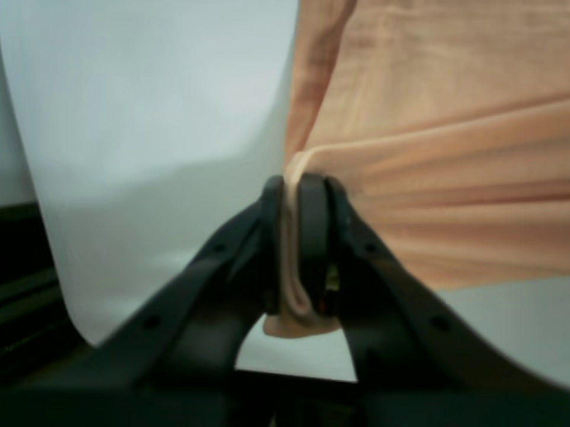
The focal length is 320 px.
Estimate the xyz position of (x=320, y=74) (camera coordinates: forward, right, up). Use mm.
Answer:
(170, 19, 73)

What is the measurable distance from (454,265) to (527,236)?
3.5 cm

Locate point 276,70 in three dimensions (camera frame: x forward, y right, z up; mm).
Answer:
(197, -5, 87)

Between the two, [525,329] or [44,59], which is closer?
[525,329]

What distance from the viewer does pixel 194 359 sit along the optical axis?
66mm

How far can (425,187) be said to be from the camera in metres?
0.154

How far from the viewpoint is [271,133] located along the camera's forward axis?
207 mm

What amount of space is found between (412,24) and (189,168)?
0.549ft

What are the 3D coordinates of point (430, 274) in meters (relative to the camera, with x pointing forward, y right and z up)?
(0.163, 0.076, -0.031)

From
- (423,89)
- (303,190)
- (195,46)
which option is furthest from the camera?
(195,46)

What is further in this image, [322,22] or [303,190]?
[322,22]

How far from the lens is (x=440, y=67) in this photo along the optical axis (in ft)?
0.483

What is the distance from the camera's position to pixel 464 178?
149mm

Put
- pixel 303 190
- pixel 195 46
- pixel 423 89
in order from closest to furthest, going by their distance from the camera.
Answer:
pixel 303 190
pixel 423 89
pixel 195 46

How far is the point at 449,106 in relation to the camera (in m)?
0.147

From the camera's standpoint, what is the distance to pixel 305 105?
0.176m

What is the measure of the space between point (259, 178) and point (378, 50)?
0.338 ft

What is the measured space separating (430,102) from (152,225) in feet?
0.714

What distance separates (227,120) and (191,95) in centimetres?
3.4

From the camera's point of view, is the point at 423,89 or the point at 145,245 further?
the point at 145,245

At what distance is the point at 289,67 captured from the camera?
7.61 inches

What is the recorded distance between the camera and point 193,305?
0.067 metres

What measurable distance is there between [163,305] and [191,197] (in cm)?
18.4
